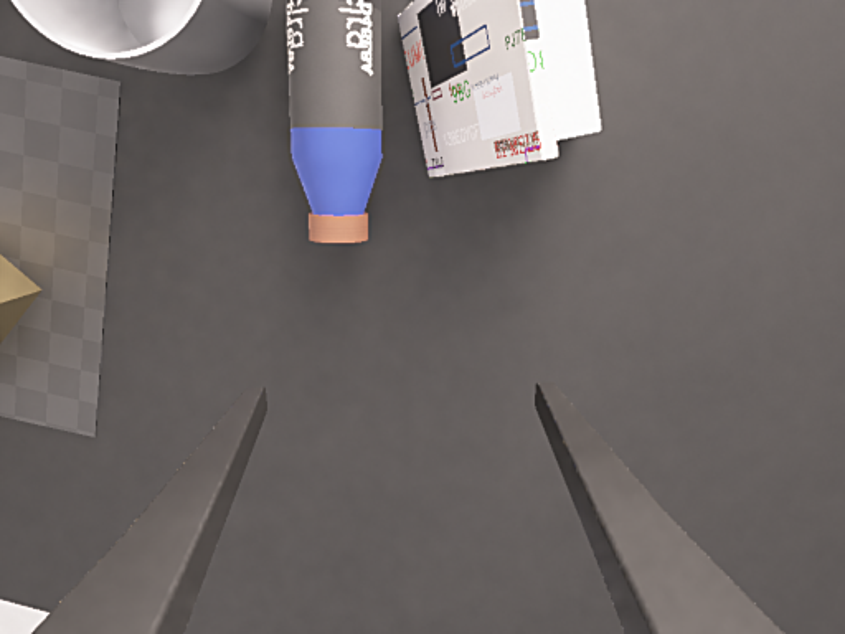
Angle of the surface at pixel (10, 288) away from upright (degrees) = 0°
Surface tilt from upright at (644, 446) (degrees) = 90°
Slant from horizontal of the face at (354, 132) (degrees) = 33°
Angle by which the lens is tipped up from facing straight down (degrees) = 15°
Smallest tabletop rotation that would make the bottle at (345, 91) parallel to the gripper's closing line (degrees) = 89°
